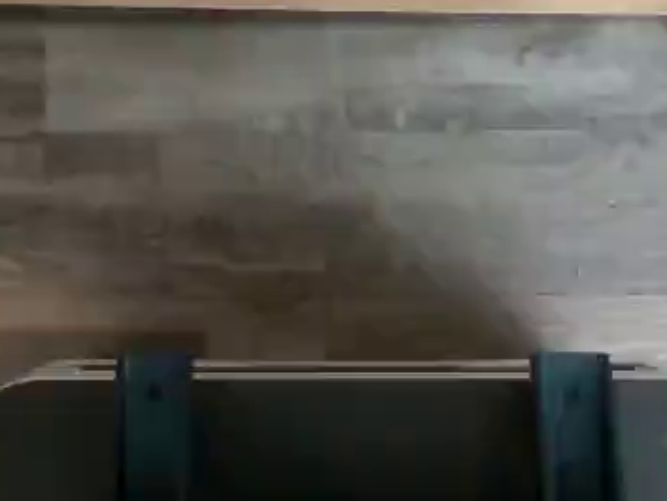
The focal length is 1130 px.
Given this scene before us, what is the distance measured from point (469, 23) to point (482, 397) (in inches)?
17.26

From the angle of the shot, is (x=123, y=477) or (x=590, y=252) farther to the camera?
(x=590, y=252)

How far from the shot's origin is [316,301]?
1002 mm

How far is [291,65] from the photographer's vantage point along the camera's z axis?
3.272 ft

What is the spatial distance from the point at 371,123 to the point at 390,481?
41.4 centimetres

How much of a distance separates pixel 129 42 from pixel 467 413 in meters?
0.50

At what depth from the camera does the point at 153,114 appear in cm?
99.7

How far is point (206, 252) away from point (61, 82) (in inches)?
7.83

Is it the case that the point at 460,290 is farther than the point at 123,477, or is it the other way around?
the point at 460,290

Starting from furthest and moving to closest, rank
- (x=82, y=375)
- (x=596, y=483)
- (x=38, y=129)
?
(x=38, y=129) → (x=82, y=375) → (x=596, y=483)

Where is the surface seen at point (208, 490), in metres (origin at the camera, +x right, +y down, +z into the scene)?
(-0.072, 0.139, 0.664)

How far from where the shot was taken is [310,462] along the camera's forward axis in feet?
2.18

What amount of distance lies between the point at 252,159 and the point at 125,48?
150 mm

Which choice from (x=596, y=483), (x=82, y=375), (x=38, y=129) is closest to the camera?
(x=596, y=483)

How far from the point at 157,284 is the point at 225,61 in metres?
0.21

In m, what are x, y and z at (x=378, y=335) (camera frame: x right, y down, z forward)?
(0.040, 0.074, 1.003)

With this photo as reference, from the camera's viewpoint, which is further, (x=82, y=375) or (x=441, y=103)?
(x=441, y=103)

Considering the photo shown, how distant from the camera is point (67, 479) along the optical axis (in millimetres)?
671

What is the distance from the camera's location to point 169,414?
25.32 inches

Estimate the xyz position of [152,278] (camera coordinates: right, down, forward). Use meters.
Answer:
(-0.160, 0.025, 1.000)

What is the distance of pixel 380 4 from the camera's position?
93.5 cm

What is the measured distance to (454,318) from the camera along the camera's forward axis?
1.00 meters

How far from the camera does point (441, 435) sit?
0.67m
